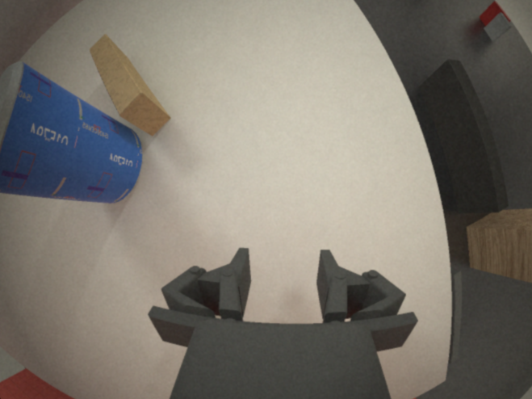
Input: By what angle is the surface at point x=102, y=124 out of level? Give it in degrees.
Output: 90 deg
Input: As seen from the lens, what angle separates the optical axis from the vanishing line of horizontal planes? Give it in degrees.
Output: 85 deg
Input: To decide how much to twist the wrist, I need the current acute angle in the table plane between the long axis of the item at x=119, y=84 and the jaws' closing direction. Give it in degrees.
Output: 46 deg
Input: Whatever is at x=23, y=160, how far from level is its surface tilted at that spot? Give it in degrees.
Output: 90 deg
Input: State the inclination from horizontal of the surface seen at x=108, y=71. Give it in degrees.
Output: 0 deg
